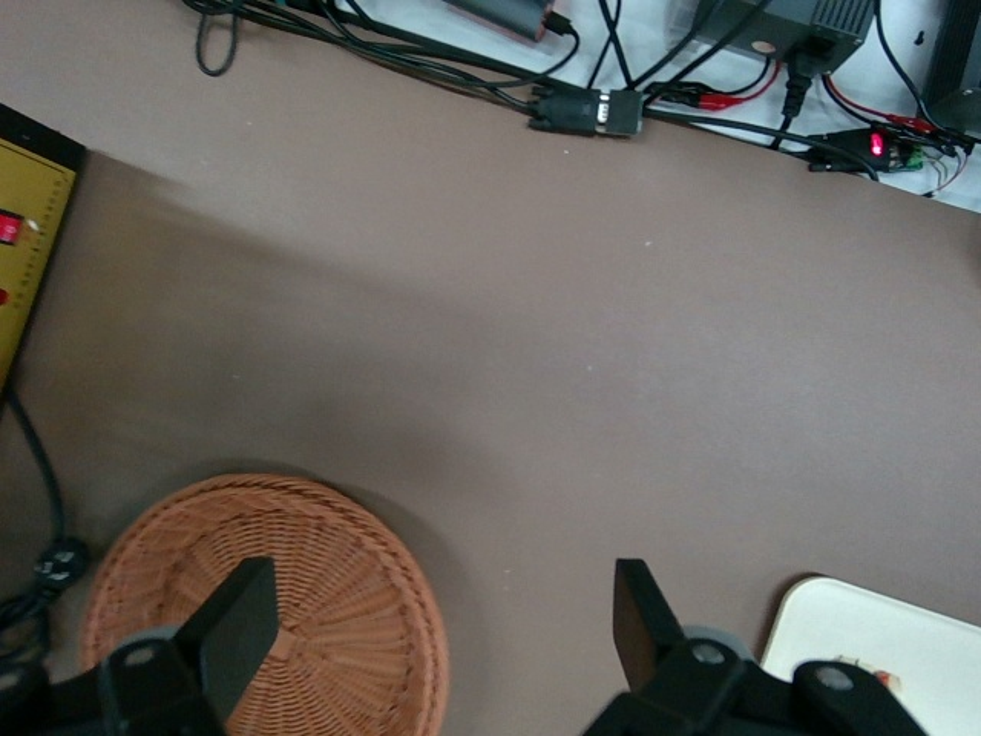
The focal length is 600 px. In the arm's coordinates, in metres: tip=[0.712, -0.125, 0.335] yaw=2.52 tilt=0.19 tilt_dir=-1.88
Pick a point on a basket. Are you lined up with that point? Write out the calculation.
Basket: at (305, 614)
Where the gripper would land: (502, 446)
Offset right in the image: about -0.164 m
Offset up in the image: about -0.136 m
Image right, in the arm's axes = (cos(yaw), sin(yaw)) = (cos(2.52), sin(2.52)) = (-0.813, 0.582)
Image up, in the arm's axes = (-sin(yaw), cos(yaw)) = (-0.582, -0.813)
Move = offset right * image right + offset up * image up = -0.164 * (-0.813, 0.582) + (-0.136) * (-0.582, -0.813) = (0.212, 0.015) m
Target = tip + move = (0.712, -0.125) + (0.212, 0.015) = (0.924, -0.110) m
Length of the move = sqrt(0.212^2 + 0.015^2) = 0.213 m
Lined up (within 0.02 m)? 0.213 >= 0.02, so no
